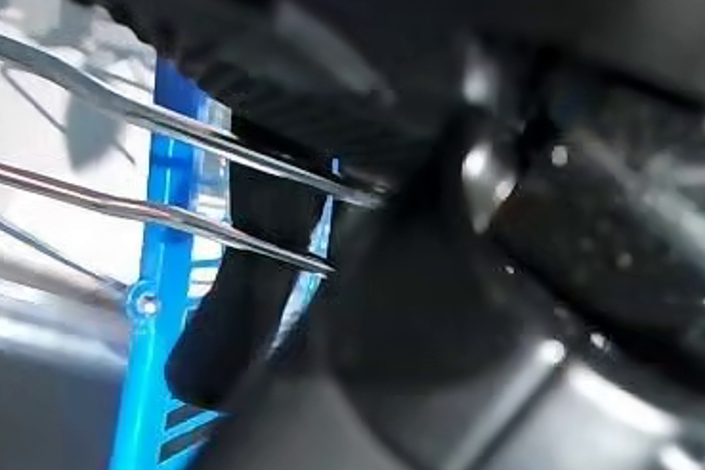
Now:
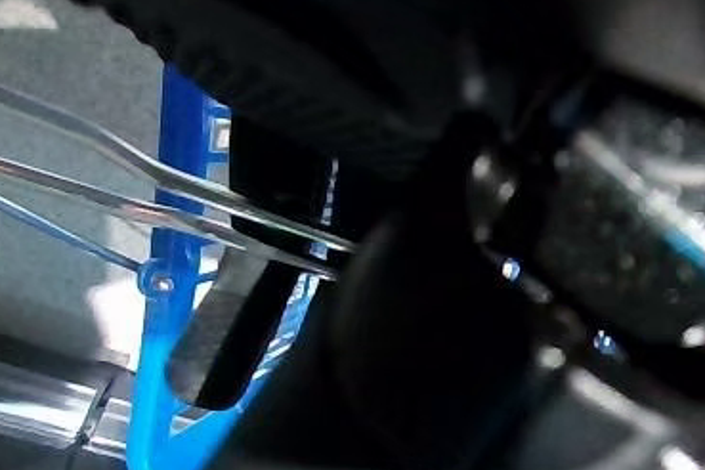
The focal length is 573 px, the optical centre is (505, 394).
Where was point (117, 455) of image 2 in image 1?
hidden
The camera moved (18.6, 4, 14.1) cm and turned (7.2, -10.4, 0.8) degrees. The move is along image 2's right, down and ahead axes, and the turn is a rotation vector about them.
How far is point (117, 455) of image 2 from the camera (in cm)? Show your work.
Same point in image 1: hidden, so can't triangulate
Depth by eye ≈ 47.7 cm
